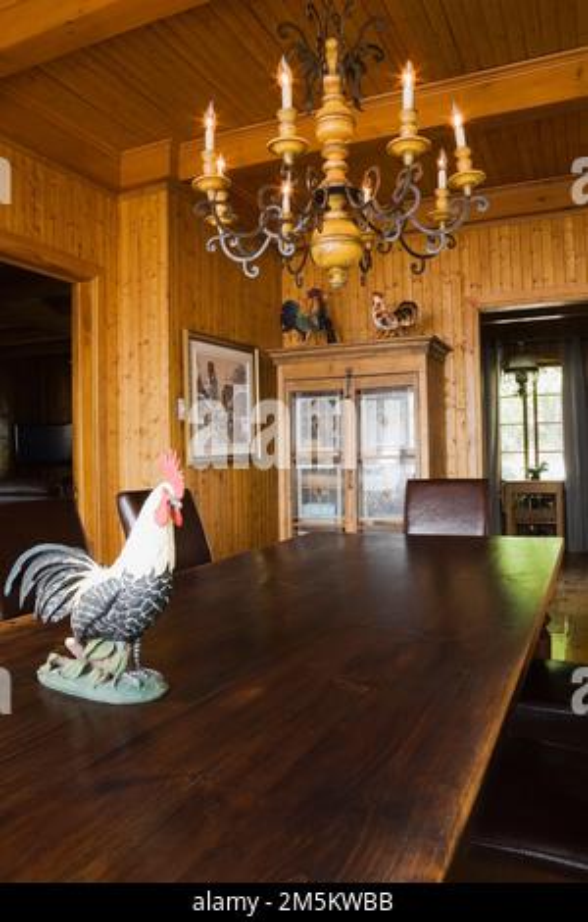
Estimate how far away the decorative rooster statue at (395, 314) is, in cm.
430.5
